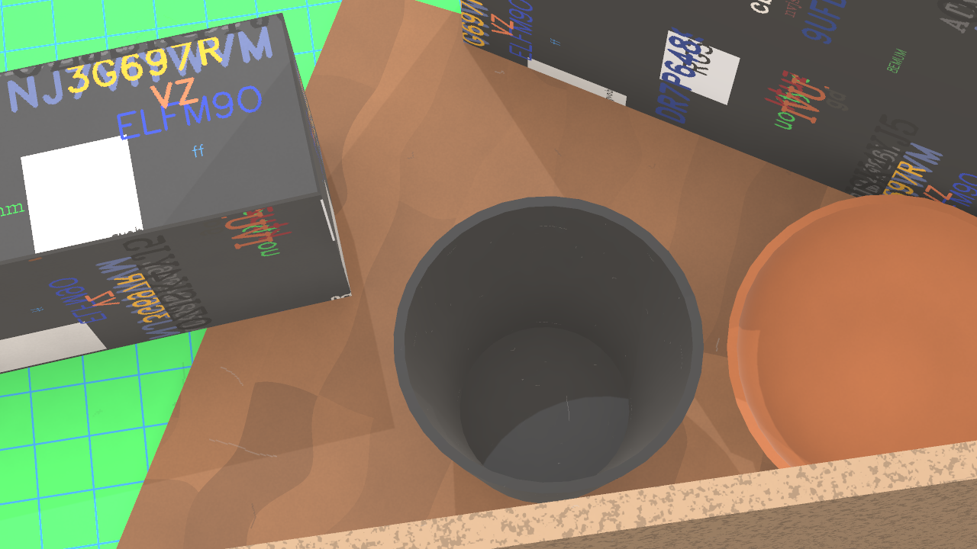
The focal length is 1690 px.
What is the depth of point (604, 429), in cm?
53.4
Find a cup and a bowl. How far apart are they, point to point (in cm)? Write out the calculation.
Cup: at (548, 346), depth: about 54.3 cm
Bowl: at (859, 332), depth: about 54.3 cm
Difference in the image plane: about 10.0 cm
Depth difference = 54.3 - 54.3 = 0.0 cm
Distance = sqrt(difference in the image plane^2 + depth difference^2) = sqrt(10.0^2 + 0.0^2) = 10.0 cm
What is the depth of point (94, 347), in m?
0.543
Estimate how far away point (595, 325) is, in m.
0.533
